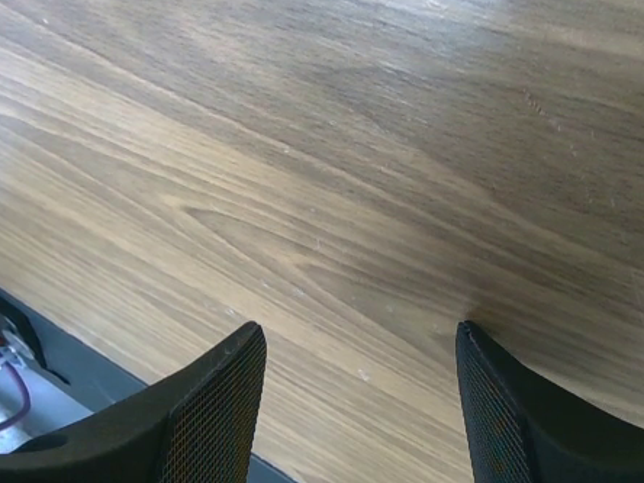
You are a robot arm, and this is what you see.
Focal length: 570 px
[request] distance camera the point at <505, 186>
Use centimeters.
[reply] About 11.1 centimetres from the camera.
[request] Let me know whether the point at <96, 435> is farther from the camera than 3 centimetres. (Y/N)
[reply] Y
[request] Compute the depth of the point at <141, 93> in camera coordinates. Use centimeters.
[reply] Roughly 16.3 centimetres.
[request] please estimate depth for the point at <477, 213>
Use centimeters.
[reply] Around 11.9 centimetres.
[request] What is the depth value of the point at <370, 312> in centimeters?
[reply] I'd say 16.6 centimetres.
